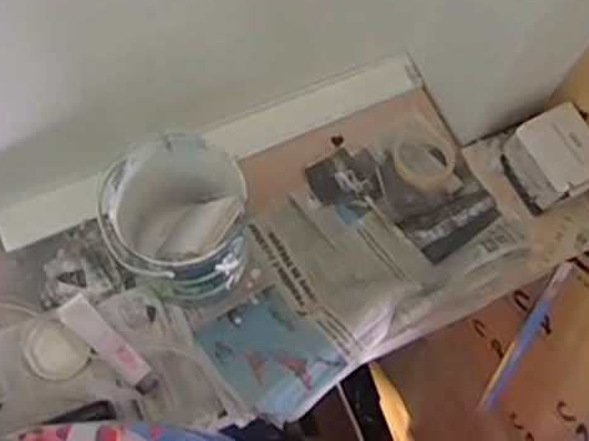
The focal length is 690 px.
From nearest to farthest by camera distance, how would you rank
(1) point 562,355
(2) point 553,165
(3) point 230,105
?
(2) point 553,165 → (3) point 230,105 → (1) point 562,355

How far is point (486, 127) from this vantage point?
1.098 metres

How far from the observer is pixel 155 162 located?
90.2 cm

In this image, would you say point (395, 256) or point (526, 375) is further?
point (526, 375)

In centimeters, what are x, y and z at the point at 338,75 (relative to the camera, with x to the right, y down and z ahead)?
(7.1, -23.7, 113.0)

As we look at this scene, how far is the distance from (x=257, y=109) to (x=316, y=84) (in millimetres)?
106

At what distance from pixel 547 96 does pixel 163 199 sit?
594 mm

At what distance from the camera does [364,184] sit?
3.561 feet

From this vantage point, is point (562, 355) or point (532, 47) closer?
point (532, 47)

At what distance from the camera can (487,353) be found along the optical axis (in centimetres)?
173.2

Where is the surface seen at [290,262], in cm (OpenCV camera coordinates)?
(-0.6, 6.2, 103.6)

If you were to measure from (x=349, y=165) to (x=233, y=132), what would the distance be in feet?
0.671

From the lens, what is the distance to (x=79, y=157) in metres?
1.043

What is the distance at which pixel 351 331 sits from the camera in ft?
3.113

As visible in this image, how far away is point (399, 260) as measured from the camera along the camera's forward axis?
1.026m

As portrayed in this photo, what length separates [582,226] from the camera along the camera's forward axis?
111.2 centimetres

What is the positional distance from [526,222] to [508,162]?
0.103 m

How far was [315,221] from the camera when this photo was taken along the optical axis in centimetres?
105.2

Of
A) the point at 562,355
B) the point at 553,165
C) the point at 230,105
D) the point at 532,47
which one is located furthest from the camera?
the point at 562,355

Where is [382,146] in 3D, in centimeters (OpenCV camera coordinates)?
(14.2, -11.9, 111.4)

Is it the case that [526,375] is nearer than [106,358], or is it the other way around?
[106,358]

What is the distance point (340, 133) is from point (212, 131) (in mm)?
211

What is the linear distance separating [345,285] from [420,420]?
868 mm
